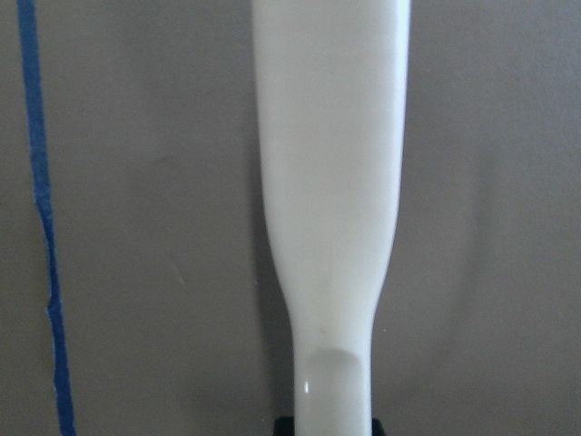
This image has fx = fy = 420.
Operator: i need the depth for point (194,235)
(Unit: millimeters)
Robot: 250 millimeters.
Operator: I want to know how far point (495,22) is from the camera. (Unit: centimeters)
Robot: 23.4 centimeters.
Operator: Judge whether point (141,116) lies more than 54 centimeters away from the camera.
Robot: No.
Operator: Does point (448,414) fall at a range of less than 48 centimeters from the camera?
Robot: Yes.
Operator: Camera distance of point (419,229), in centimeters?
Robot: 25.2 centimeters.
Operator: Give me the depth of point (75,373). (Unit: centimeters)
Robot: 26.2 centimeters.
